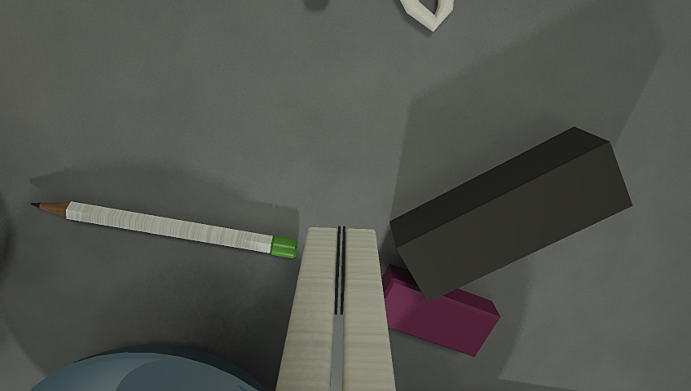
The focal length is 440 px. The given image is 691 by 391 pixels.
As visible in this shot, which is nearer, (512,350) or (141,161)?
(141,161)

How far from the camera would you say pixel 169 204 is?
194mm

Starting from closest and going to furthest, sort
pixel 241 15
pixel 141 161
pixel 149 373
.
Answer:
pixel 241 15
pixel 141 161
pixel 149 373

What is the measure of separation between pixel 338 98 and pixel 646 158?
135mm

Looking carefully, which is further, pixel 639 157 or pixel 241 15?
pixel 639 157

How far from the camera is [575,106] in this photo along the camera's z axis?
0.590 ft

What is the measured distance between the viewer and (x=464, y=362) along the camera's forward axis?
0.745 feet

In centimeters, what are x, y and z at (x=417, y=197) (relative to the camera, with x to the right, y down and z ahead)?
(3.2, 0.1, 19.4)

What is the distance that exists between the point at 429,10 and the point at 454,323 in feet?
0.443

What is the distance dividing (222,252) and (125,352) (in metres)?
0.055

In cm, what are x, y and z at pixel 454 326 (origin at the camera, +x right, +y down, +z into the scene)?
(5.0, 6.0, 20.0)

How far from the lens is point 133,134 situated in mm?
182

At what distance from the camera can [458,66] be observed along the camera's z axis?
0.570ft

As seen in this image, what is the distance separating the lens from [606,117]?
0.596 feet

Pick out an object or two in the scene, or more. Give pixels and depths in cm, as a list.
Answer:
- pencil [173, 227]: 18.9 cm
- block [439, 317]: 19.8 cm

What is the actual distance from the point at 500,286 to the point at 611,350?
0.242 feet

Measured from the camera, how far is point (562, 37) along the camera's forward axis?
17.0 centimetres

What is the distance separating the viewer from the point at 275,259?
0.669ft
